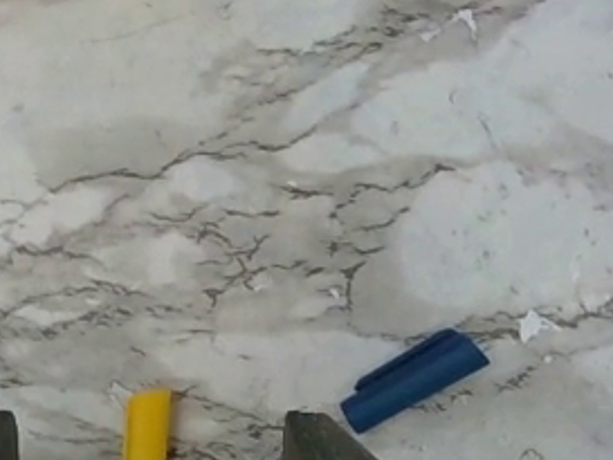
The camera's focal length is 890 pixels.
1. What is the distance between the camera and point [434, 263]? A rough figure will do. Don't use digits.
Twenty-six centimetres.
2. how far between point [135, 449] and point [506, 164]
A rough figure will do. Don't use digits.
Thirteen centimetres.
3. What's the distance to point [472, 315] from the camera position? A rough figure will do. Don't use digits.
Twenty-six centimetres.
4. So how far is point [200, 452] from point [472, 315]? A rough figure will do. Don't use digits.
Nine centimetres.
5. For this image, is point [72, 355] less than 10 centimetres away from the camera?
No.
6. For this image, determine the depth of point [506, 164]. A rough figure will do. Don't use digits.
Twenty-six centimetres.
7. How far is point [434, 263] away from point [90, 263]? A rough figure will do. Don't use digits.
Ten centimetres.
